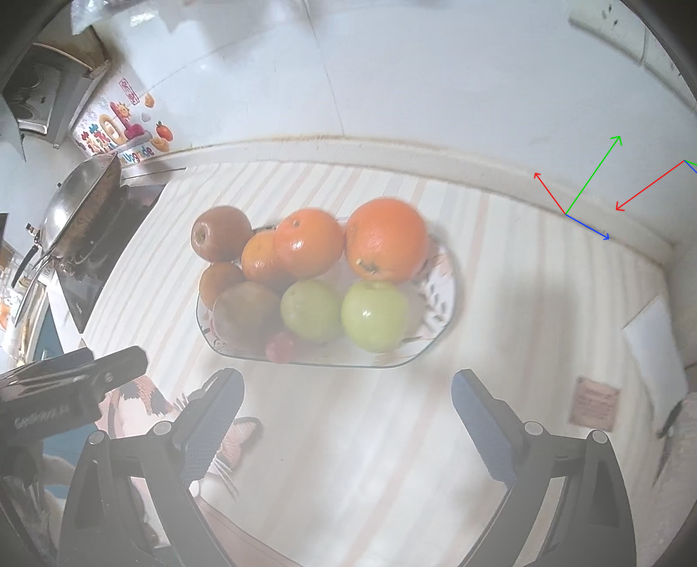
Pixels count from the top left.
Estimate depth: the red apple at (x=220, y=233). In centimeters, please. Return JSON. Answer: {"result_cm": 25}
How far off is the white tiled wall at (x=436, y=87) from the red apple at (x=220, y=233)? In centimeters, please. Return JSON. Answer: {"result_cm": 28}
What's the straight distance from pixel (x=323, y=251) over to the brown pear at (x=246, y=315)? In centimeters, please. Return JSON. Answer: {"result_cm": 8}
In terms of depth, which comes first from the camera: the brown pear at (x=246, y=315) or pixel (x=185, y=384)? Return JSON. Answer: {"result": "brown pear at (x=246, y=315)"}
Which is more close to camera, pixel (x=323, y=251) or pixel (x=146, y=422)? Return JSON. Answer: {"result": "pixel (x=323, y=251)"}
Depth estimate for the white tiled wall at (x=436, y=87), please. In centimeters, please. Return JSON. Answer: {"result_cm": 22}
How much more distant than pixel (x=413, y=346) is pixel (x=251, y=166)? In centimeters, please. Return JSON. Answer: {"result_cm": 21}
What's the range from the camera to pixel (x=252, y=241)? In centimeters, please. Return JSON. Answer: {"result_cm": 26}
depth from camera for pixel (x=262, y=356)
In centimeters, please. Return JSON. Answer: {"result_cm": 23}
